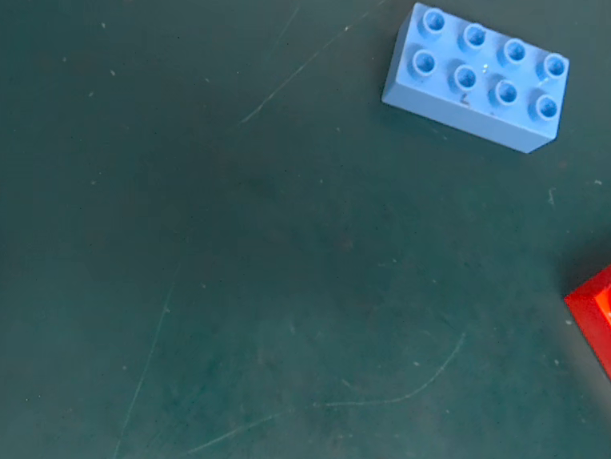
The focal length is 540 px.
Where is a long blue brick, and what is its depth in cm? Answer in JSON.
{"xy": [471, 78], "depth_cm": 19.4}
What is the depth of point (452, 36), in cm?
19.9
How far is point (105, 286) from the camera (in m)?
0.183
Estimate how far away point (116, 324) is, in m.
0.181
